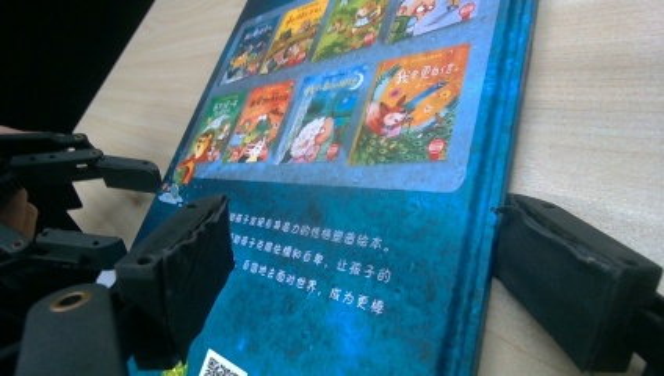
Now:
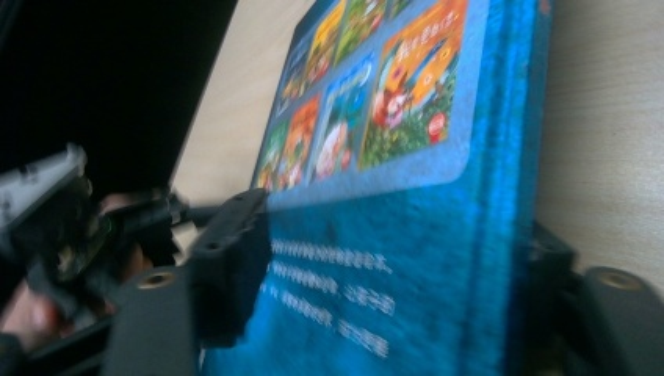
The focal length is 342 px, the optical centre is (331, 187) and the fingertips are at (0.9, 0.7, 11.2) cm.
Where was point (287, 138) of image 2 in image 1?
[243, 111]
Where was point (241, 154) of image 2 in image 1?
[171, 108]
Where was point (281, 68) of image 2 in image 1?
[228, 31]
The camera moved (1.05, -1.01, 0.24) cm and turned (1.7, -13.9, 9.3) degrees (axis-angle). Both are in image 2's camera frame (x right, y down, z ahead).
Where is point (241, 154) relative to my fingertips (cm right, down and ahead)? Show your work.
Same point in image 1: (171, 108)
Lens distortion: small, but the shift is too small to rely on once the turn is undone
Estimated depth: about 32.5 cm
Right of the camera = (x - centre x) * depth / focal length = (241 - 331) * 32.5 / 342 = -8.6 cm
Down from the camera = (y - centre y) * depth / focal length = (154 - 187) * 32.5 / 342 = -3.1 cm
From the fingertips = (right, down, depth) - fingertips = (-8.6, -3.1, 32.5) - (0.9, 0.7, 11.2) = (-9.5, -3.8, 21.3) cm
Between the fingers? no
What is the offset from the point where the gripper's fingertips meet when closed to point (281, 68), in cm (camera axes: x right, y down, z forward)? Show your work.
Same point in image 1: (228, 31)
Lens distortion: small
Corrected for the turn = (228, 31) rotated by (-1.7, 13.9, -9.3) degrees = (293, 61)
Shift in x = 293 - 281 = 12 px
Pixels from centre = 293 - 331 = -38 px
Depth = (focal length * move right - pixels from centre * move ahead) / shift = (342 * 1.05 - (-38) * 0.24) / 12 = (359.1 - (-9.12)) / 12 = 368.22 / 12 = 30.7 cm
Right of the camera = (x - centre x) * depth / focal length = (281 - 331) * 30.7 / 342 = -4.5 cm
Down from the camera = (y - centre y) * depth / focal length = (68 - 187) * 30.7 / 342 = -10.7 cm
From the fingertips = (right, down, depth) - fingertips = (-4.5, -10.7, 30.7) - (0.9, 0.7, 11.2) = (-5.4, -11.4, 19.5) cm
Between the fingers? no
